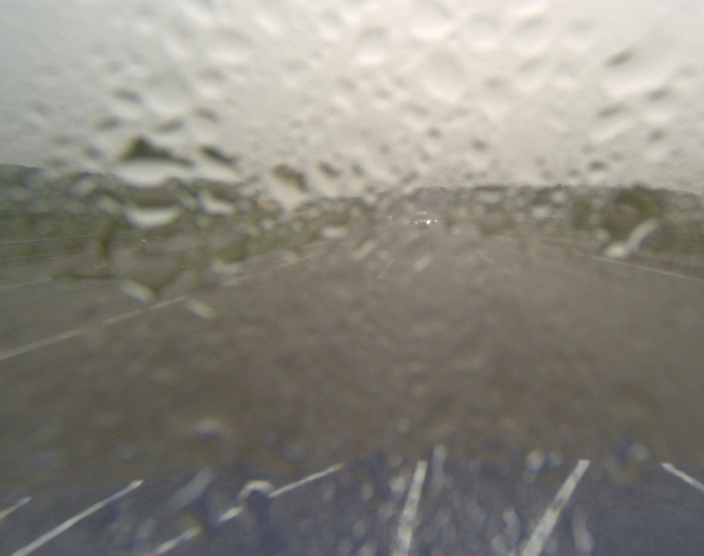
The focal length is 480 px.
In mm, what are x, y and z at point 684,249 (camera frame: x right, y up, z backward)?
(9327, 747, -12033)

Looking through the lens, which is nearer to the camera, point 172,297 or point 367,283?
point 172,297

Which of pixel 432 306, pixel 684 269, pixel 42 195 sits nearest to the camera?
pixel 432 306

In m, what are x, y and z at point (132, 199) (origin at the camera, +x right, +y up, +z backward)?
(-19.53, 7.46, -46.83)

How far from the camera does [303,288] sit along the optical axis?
12.3 metres

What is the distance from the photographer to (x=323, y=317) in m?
8.58

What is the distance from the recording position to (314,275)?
15147 millimetres

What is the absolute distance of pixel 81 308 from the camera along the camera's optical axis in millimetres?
10971

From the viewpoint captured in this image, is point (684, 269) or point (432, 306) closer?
point (432, 306)

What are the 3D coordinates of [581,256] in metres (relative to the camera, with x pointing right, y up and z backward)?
(8.78, 0.78, -17.02)

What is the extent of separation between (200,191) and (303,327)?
75.3 m

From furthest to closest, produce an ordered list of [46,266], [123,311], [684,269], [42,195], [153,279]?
[42,195]
[46,266]
[153,279]
[684,269]
[123,311]

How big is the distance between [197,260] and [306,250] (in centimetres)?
655

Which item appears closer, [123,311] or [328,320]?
[328,320]

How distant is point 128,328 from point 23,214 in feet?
98.7

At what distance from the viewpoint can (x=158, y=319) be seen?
9276 mm

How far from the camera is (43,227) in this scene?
33.0 m

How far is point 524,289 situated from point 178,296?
310 inches

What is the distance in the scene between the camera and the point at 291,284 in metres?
13.0

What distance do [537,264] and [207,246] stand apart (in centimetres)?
1930

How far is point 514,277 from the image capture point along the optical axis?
1217 centimetres

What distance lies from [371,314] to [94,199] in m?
38.8

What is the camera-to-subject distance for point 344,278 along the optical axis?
45.6ft
